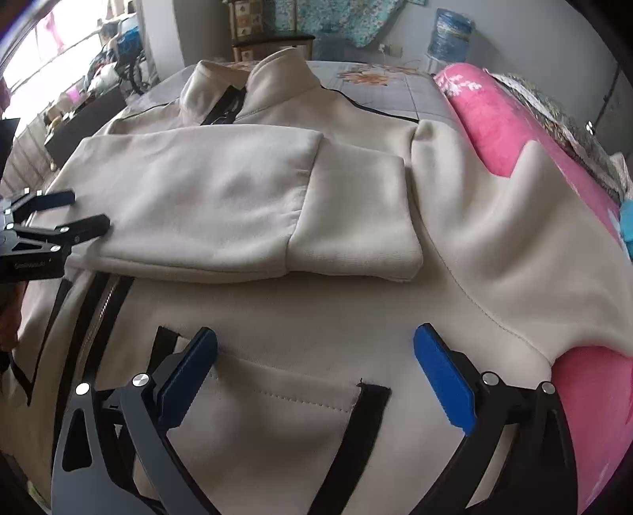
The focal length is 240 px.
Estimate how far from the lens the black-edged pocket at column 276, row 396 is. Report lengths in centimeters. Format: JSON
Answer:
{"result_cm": 10.0}
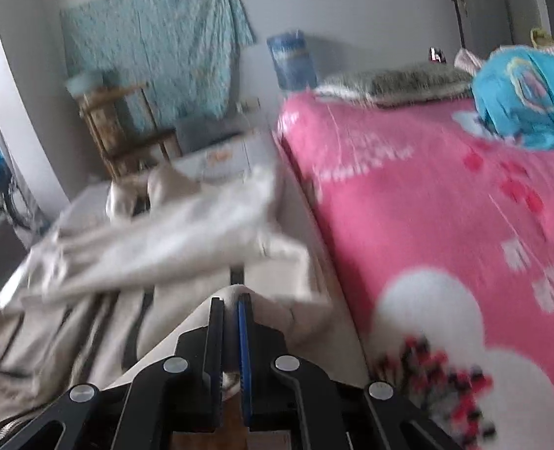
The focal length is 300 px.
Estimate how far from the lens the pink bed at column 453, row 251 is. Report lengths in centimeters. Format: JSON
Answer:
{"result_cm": 23.4}
